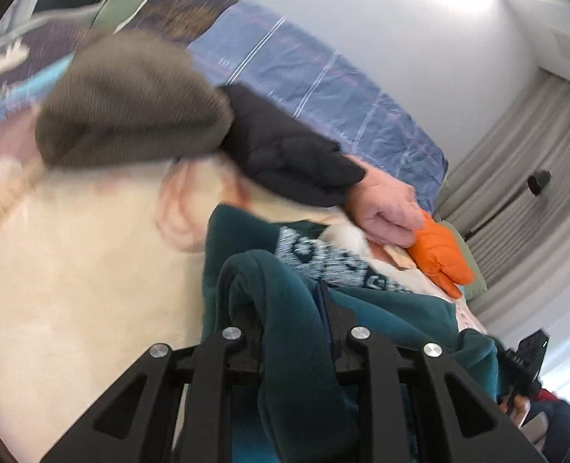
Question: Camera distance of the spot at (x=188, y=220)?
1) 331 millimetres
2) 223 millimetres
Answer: 2)

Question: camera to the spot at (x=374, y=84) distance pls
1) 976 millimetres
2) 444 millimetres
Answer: 1)

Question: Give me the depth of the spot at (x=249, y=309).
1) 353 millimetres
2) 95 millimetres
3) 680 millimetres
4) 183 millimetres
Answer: 2)

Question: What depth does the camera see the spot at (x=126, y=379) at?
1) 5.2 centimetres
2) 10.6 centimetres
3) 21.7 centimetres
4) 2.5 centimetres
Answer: 1)

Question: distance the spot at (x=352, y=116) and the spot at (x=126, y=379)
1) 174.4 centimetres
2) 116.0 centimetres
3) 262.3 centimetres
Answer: 2)

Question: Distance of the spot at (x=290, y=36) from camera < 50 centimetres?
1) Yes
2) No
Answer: 2)

